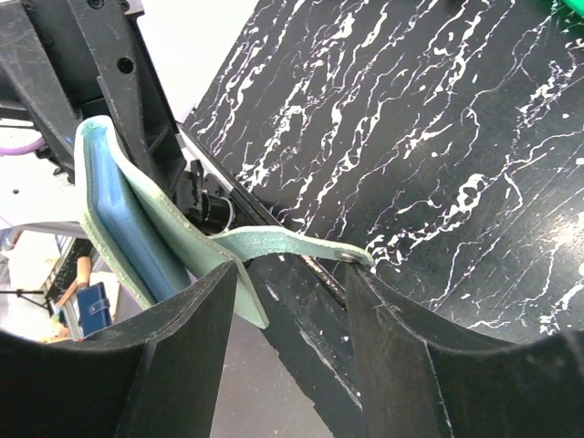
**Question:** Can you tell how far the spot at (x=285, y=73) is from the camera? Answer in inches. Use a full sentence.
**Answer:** From the lens, the spot at (x=285, y=73) is about 23.3 in away.

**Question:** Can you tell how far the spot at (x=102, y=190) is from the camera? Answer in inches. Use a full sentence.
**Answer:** From the lens, the spot at (x=102, y=190) is about 4.6 in away.

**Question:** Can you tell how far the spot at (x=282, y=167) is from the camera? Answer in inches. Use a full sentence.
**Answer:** From the lens, the spot at (x=282, y=167) is about 21.9 in away.

